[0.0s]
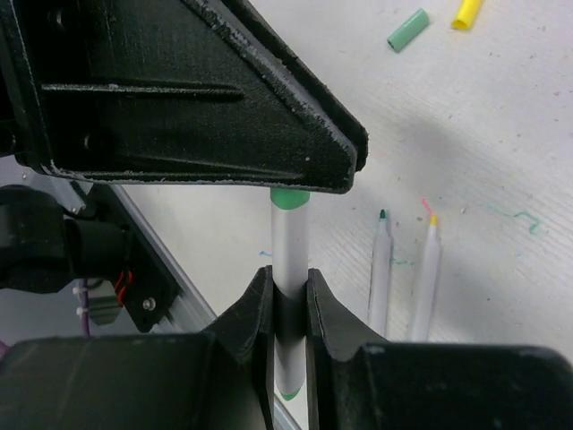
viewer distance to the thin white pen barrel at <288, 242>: 11 cm
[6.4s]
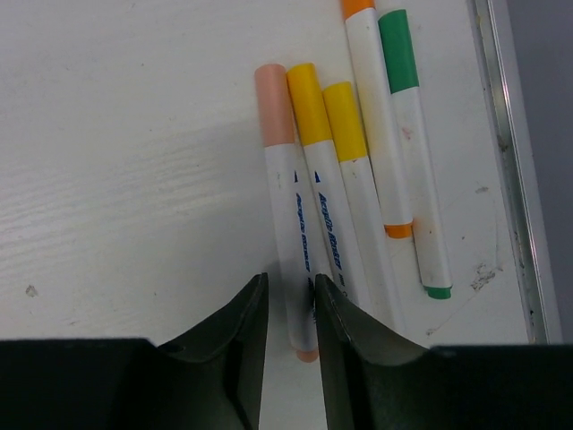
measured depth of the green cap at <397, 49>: 14 cm
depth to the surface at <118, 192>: 14 cm
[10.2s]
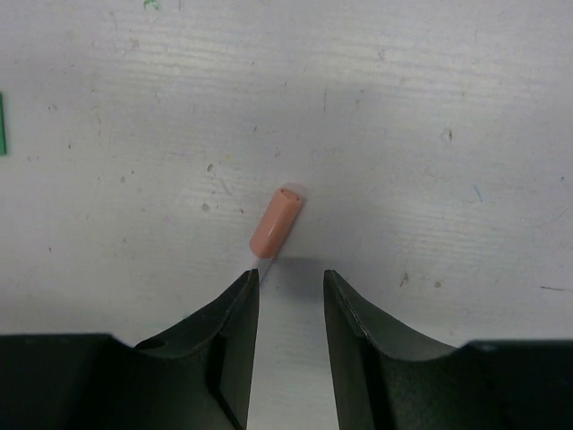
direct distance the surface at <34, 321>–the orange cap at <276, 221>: 16 cm
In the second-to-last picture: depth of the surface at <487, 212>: 16 cm
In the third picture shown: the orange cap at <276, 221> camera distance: 15 cm
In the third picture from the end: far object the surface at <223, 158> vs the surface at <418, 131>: the surface at <418, 131>
